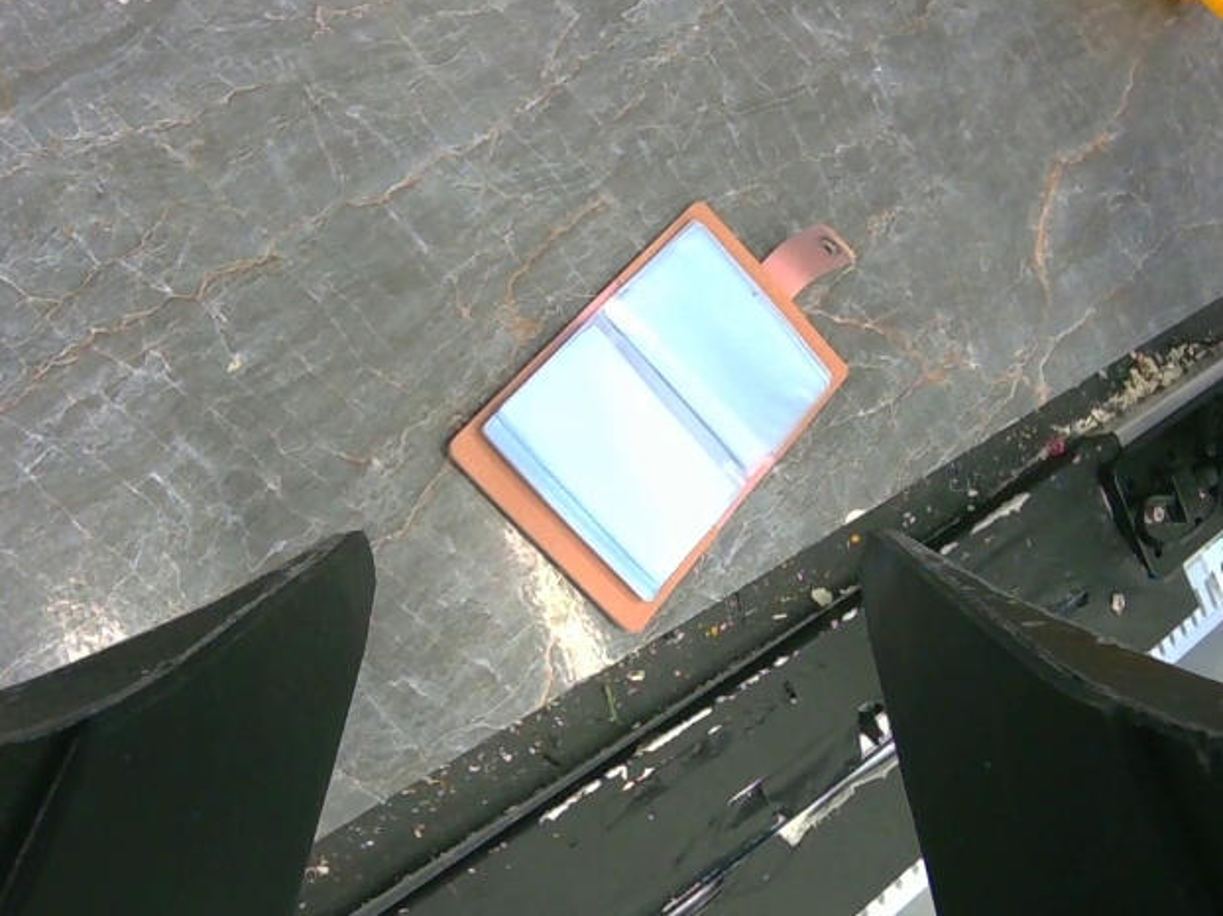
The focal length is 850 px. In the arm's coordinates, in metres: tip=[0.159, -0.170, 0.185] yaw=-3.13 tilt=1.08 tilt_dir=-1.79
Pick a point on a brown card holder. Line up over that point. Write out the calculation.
Brown card holder: pixel (813, 252)
Where the gripper would land: (435, 567)
Gap right in the picture ≈ 0.155 m
Gap up in the picture ≈ 0.134 m
Picture right, in the arm's axes = (cos(yaw), sin(yaw)) = (cos(-3.13), sin(-3.13)) = (-1.000, -0.012)
Picture up, in the arm's axes = (-sin(yaw), cos(yaw)) = (0.012, -1.000)
Move = gap right × picture right + gap up × picture up = 0.155 × (-1.000, -0.012) + 0.134 × (0.012, -1.000) = (-0.153, -0.136) m
Goal = tip + move = (0.159, -0.170) + (-0.153, -0.136) = (0.006, -0.306) m
Length of the move = √((-0.153)² + (-0.136)²) = 0.205 m
Lined up to begin with (within 0.02 m)? 0.205 ≥ 0.02, so no
